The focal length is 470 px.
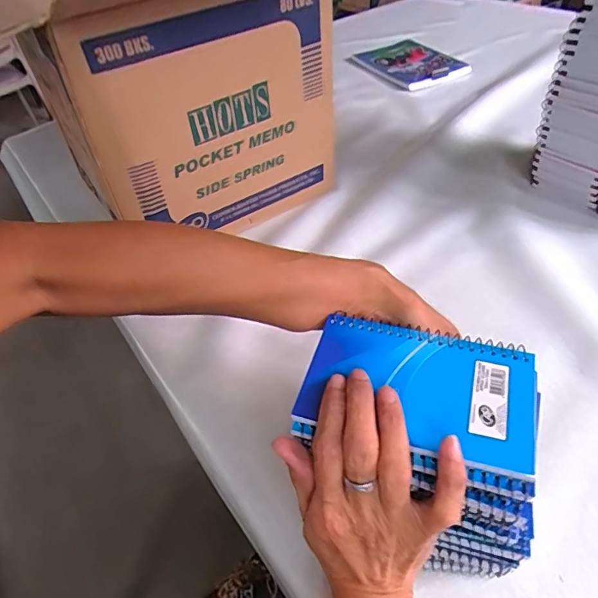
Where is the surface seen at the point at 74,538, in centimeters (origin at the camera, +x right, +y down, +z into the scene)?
(-61.3, 65.6, 128.1)

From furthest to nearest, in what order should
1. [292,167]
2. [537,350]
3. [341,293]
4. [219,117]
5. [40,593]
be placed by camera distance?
1. [40,593]
2. [292,167]
3. [219,117]
4. [537,350]
5. [341,293]

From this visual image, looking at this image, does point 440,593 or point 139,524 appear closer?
point 440,593

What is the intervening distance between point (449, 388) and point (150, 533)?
4.269ft

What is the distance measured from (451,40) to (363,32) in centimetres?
22.2

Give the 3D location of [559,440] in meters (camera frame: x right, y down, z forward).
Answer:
(0.222, 0.121, 0.398)

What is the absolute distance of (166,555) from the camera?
129.0 cm

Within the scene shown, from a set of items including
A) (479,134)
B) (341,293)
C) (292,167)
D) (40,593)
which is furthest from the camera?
(40,593)

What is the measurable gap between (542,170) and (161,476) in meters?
1.232

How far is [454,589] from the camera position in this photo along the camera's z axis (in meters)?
0.330

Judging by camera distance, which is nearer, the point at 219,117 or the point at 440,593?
the point at 440,593

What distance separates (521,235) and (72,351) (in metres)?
1.158

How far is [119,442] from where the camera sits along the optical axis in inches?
52.81

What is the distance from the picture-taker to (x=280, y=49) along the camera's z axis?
52.1 cm

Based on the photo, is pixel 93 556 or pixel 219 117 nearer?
pixel 219 117

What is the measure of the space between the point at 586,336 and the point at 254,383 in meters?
0.336

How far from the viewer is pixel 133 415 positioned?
134.5 centimetres

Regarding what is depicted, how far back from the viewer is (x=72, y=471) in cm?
131.7

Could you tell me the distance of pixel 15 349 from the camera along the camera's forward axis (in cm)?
129.6

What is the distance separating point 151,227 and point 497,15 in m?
1.337

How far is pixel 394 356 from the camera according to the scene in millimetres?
294

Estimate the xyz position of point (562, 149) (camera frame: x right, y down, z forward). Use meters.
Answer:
(0.342, -0.194, 0.607)

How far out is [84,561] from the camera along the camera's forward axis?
1.268 m
